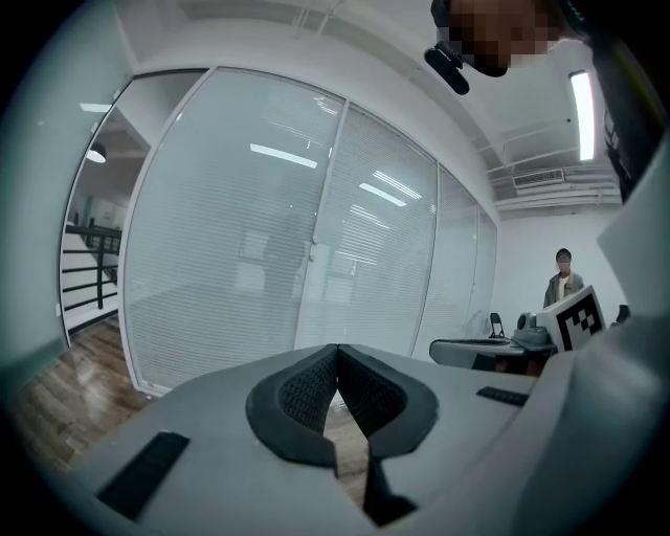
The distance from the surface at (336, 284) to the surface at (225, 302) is 0.677 m.
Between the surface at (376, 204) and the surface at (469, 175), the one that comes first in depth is the surface at (376, 204).
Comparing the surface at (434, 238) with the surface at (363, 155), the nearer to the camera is the surface at (363, 155).
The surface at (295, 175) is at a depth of 0.878 m.
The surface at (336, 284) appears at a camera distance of 1.027 m.
